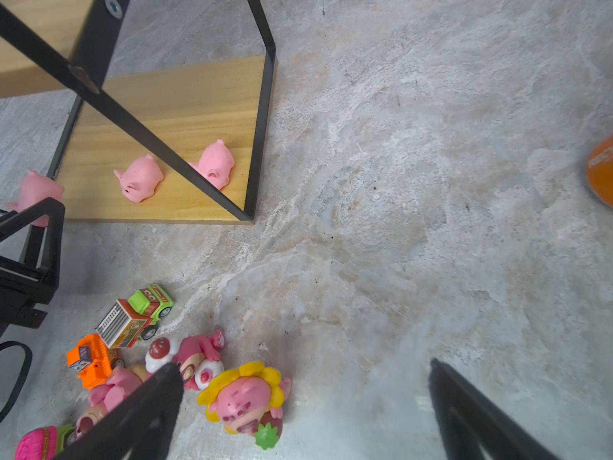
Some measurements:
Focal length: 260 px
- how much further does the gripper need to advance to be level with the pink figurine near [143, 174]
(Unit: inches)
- 7.9 inches
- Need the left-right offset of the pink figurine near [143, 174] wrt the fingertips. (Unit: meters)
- 0.164 meters left
